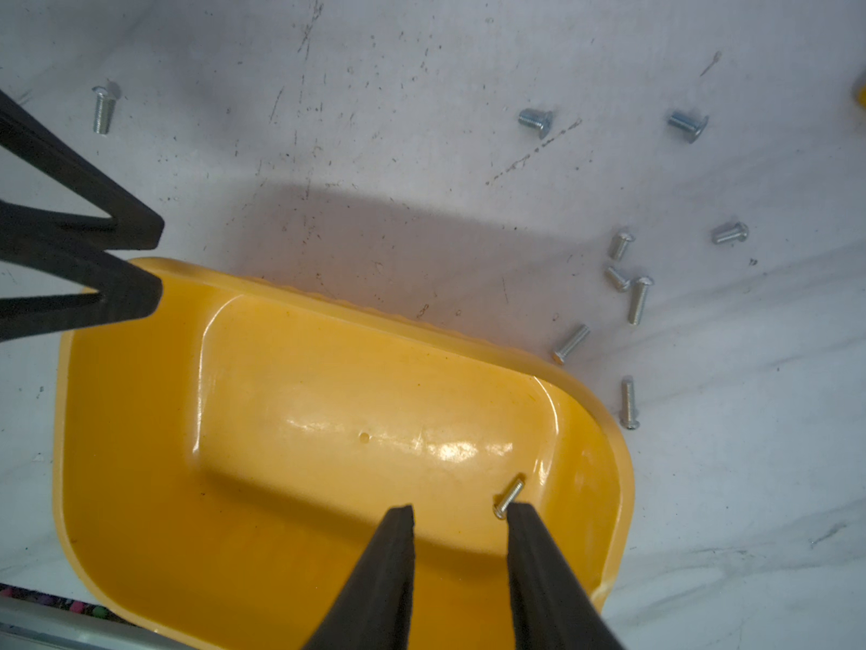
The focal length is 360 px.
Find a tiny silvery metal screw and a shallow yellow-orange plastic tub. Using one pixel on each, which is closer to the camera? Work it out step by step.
Tiny silvery metal screw: at (579, 332), depth ≈ 19.4 cm
Shallow yellow-orange plastic tub: at (262, 414), depth ≈ 22.1 cm
Compare the depths: 19.4 < 22.1
Closer to the camera: tiny silvery metal screw
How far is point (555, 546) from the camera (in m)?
0.077
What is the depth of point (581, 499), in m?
0.178
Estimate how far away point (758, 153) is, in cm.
17.5
